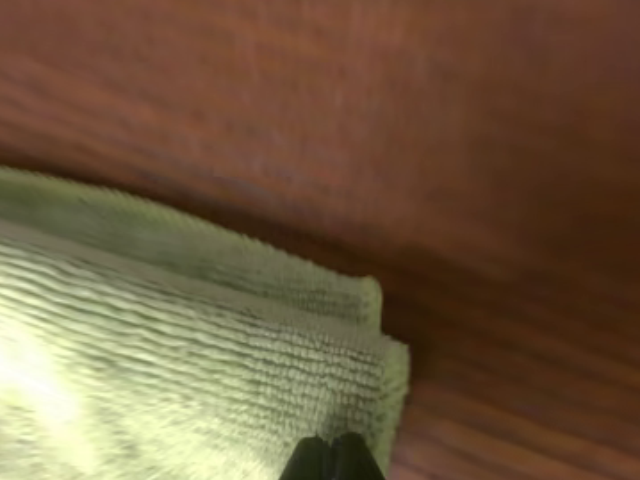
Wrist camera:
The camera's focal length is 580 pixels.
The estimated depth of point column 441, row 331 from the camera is 135 mm.
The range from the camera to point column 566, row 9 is 134 mm.
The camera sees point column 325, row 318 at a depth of 126 mm.
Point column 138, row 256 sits 139 mm from the camera.
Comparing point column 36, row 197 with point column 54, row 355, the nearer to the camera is point column 54, row 355.
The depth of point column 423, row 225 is 137 mm.
